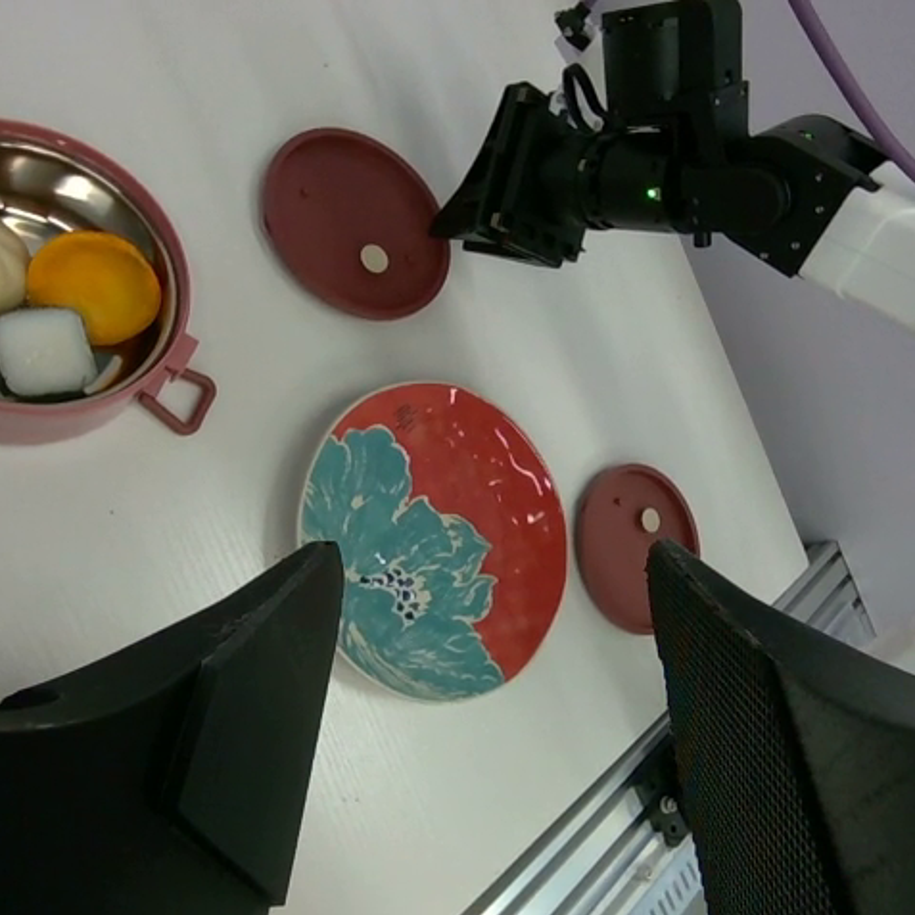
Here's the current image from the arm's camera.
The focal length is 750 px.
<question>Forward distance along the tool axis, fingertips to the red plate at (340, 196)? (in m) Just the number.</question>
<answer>0.405</answer>
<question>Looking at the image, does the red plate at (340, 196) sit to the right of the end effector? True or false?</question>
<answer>False.</answer>
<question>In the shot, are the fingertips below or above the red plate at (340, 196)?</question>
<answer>Below.</answer>
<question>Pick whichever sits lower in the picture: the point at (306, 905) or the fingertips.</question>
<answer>The point at (306, 905).</answer>
